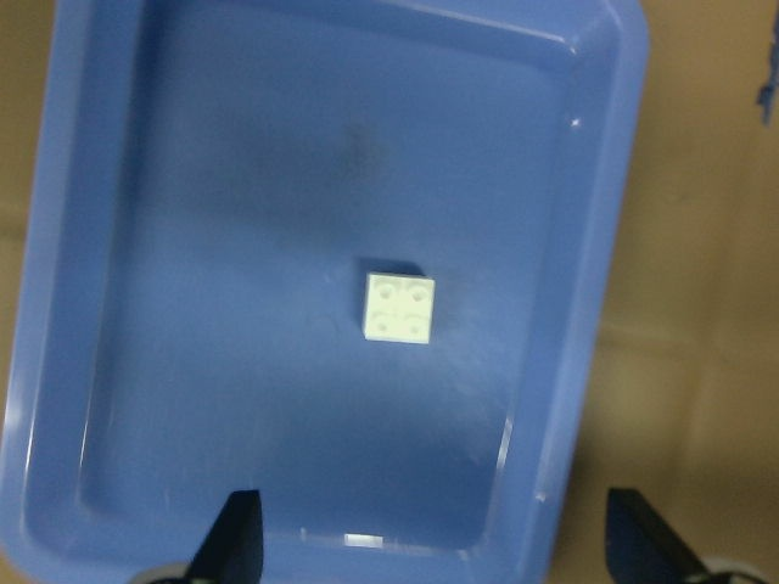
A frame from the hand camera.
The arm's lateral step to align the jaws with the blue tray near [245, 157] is 0.087 m left.
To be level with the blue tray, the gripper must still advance 0.134 m.
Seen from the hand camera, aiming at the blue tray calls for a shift up.
